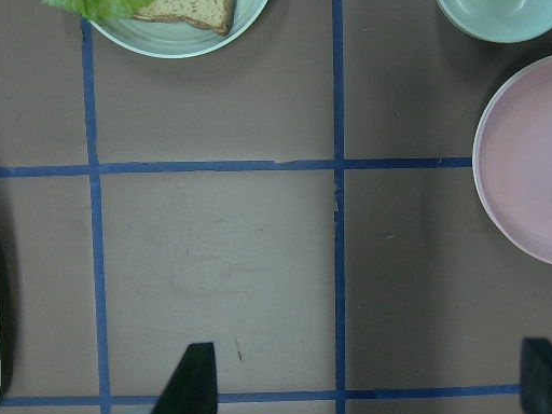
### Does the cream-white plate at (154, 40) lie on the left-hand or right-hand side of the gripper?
Left.

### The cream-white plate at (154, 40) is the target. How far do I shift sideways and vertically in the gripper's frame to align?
Left by 179 millimeters; up by 146 millimeters.

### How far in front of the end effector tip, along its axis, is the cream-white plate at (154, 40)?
Around 334 millimeters.

